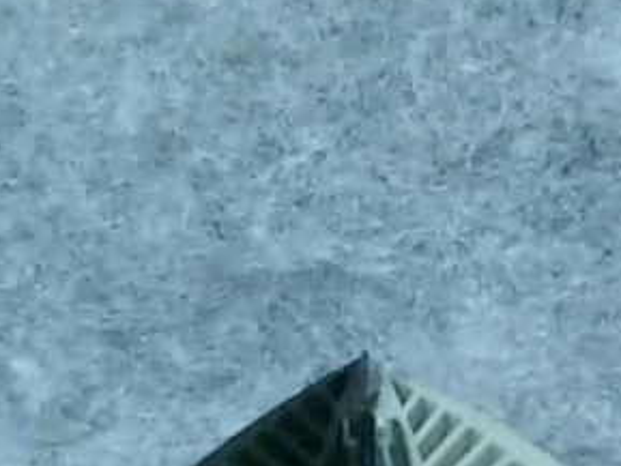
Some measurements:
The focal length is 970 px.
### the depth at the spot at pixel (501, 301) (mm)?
approximately 135 mm

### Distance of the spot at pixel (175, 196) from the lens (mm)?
approximately 142 mm

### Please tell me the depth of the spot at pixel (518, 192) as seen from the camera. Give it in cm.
approximately 13.2 cm

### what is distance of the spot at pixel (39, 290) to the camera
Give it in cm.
approximately 14.9 cm

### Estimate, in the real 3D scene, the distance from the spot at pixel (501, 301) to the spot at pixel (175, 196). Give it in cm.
approximately 4.9 cm

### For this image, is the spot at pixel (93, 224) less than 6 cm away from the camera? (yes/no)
no

